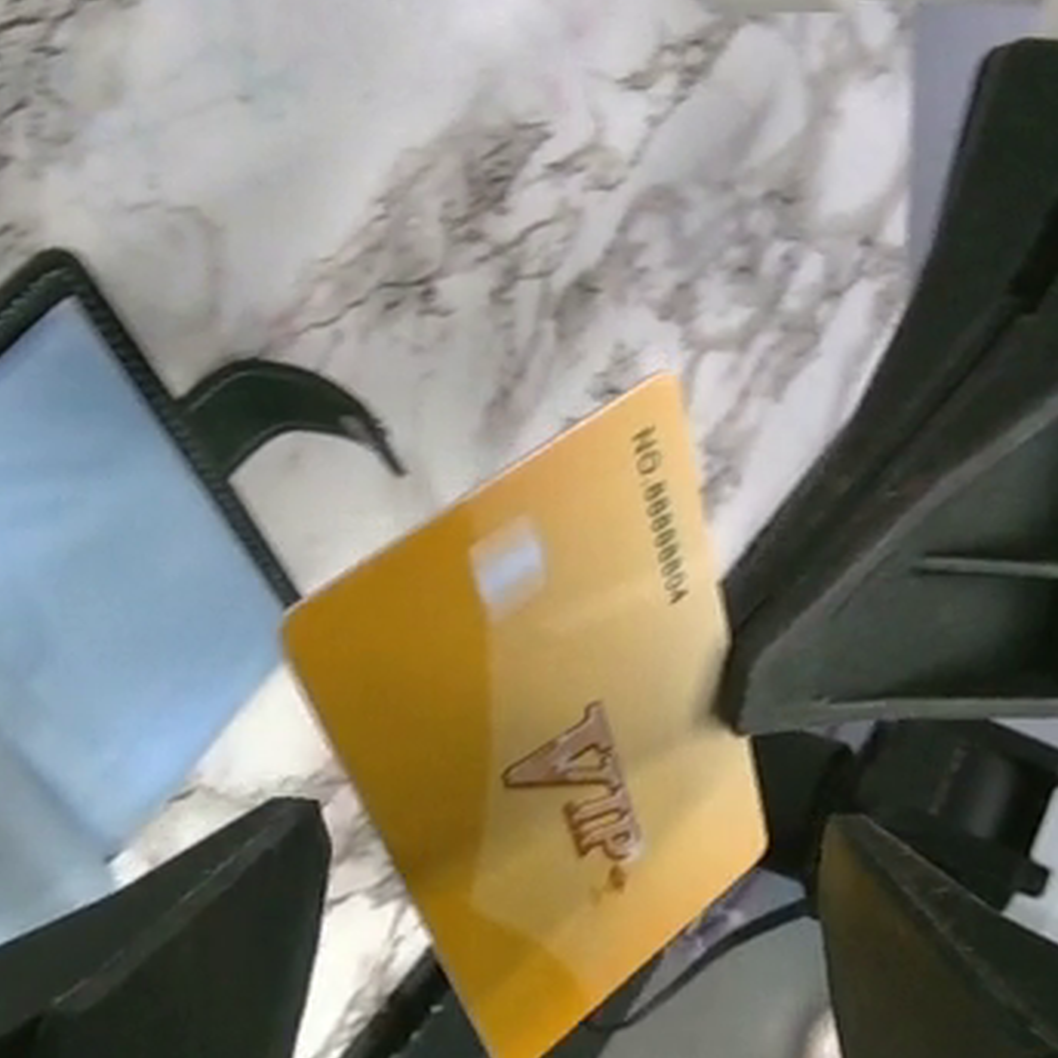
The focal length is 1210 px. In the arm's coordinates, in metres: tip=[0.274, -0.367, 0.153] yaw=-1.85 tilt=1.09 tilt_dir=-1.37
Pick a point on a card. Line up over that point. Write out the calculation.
Card: pixel (512, 675)
Going straight down, the gripper lands at: (546, 839)
Gap right in the image ≈ -0.005 m
Gap up in the image ≈ 0.025 m
Image right, in the arm's axes = (cos(yaw), sin(yaw)) = (cos(-1.85), sin(-1.85)) = (-0.276, -0.961)
Image up, in the arm's axes = (-sin(yaw), cos(yaw)) = (0.961, -0.276)
Move = gap right * image right + gap up * image up = -0.005 * (-0.276, -0.961) + 0.025 * (0.961, -0.276) = (0.025, -0.002) m
New position = tip + move = (0.274, -0.367) + (0.025, -0.002) = (0.299, -0.369) m
Distance to move = sqrt(0.025^2 + (-0.002)^2) = 0.025 m
Lined up before the move (within 0.02 m)? 0.025 >= 0.02, so no
